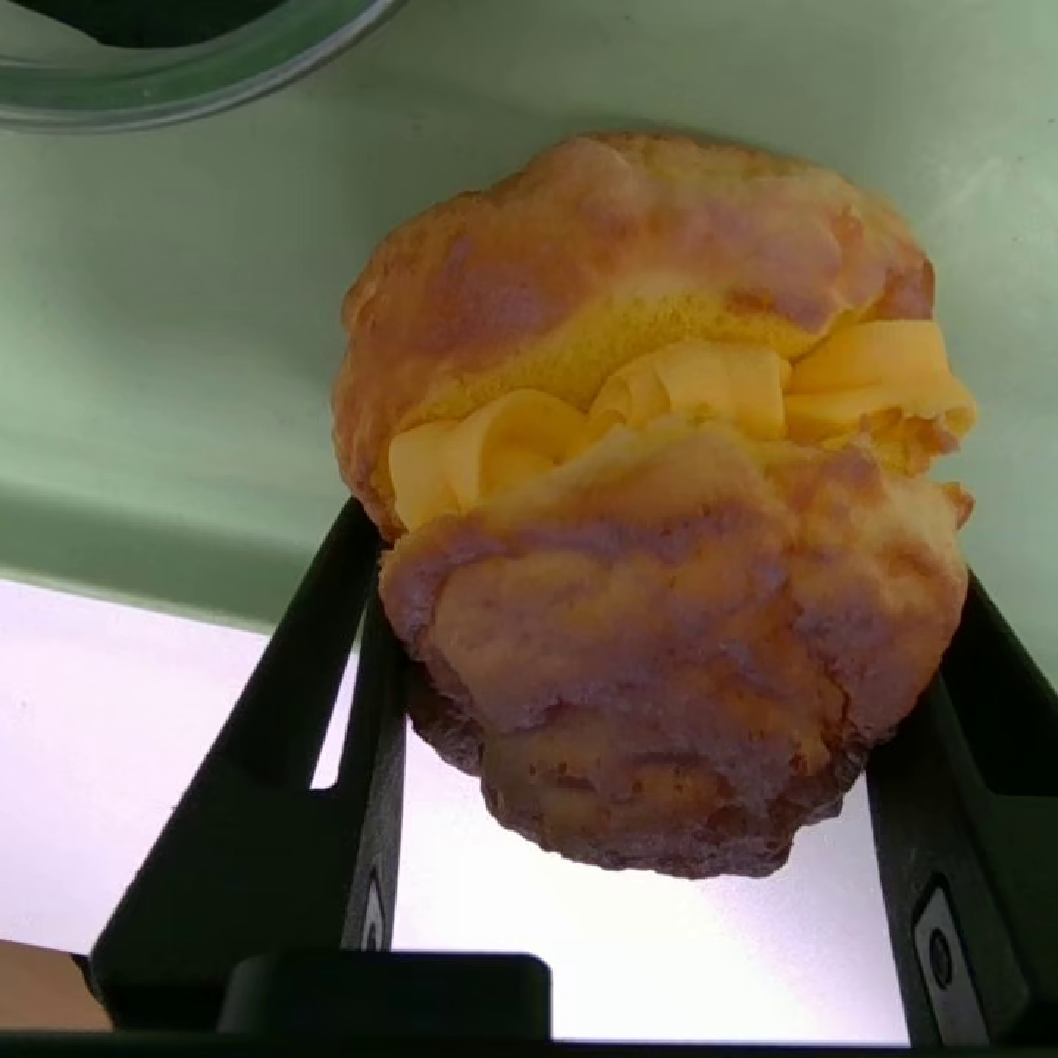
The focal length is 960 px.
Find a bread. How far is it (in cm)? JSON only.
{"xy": [676, 570], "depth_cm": 8.9}
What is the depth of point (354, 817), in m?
0.09
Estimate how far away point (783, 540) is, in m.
0.09
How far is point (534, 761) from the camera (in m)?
0.10
